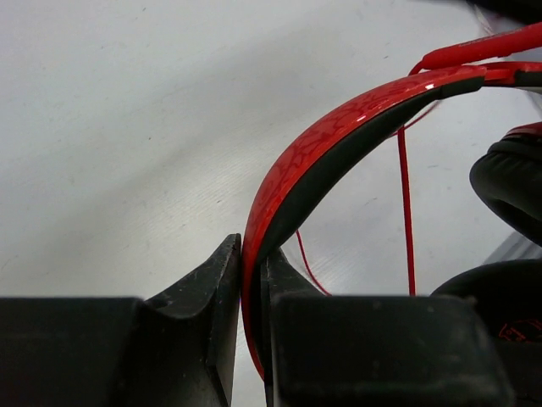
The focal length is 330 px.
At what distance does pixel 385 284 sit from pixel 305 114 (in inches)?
8.79

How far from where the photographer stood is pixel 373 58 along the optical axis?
0.444 m

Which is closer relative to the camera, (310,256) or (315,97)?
(310,256)

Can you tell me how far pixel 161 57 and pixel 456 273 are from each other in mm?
441

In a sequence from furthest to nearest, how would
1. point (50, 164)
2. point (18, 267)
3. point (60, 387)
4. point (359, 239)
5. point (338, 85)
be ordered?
point (338, 85)
point (359, 239)
point (50, 164)
point (18, 267)
point (60, 387)

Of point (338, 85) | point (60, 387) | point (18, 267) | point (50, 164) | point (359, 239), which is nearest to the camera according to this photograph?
point (60, 387)

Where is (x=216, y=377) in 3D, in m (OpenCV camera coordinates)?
(-0.011, 0.039, 0.075)

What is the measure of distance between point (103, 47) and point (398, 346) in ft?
1.354

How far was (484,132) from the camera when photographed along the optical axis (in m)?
0.472

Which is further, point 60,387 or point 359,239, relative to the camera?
point 359,239

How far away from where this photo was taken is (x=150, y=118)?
0.353 m

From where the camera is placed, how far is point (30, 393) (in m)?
0.033

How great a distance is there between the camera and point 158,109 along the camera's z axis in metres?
0.357

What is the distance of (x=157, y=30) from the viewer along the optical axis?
14.64 inches

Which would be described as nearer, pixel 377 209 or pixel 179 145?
pixel 179 145

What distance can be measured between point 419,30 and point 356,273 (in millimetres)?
363

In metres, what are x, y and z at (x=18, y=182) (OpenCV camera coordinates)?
(-0.232, -0.023, 0.310)

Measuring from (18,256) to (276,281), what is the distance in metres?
0.311

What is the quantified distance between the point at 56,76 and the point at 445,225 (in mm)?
481

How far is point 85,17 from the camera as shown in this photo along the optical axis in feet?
1.159

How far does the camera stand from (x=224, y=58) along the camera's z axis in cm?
38.8

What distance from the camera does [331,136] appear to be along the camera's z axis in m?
0.104

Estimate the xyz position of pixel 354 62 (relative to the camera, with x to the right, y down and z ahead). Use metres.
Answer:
(0.118, -0.190, 0.434)
